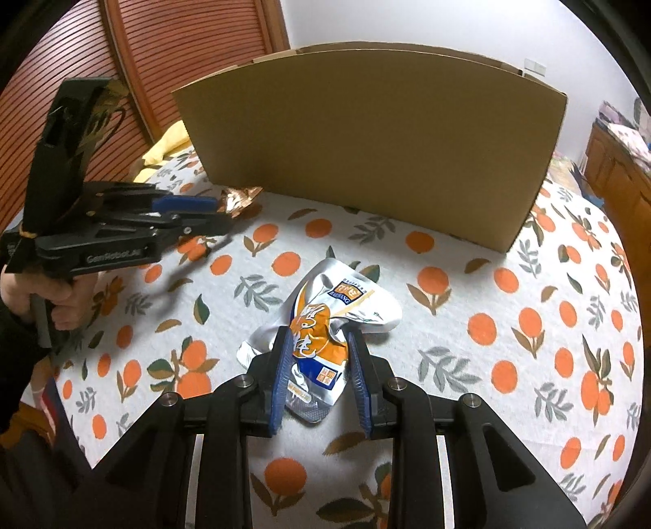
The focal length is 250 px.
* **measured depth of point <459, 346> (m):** 0.117
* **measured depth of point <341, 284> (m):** 0.135
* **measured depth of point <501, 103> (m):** 0.076
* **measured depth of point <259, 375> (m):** 0.083
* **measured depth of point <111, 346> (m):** 0.146
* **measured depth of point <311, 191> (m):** 0.200
